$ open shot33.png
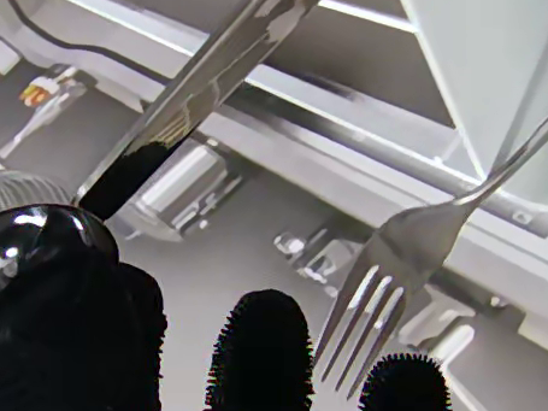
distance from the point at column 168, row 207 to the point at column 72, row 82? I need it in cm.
28.2
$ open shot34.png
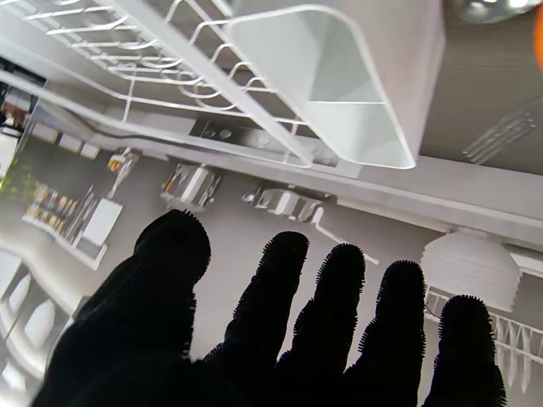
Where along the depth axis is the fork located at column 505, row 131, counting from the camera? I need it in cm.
16.9
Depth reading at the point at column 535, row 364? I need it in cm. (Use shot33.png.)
37.4
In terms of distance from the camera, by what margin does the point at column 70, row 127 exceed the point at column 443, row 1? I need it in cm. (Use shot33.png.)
54.5
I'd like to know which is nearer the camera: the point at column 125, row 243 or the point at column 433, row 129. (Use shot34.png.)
point at column 433, row 129
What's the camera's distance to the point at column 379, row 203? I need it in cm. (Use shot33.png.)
48.1
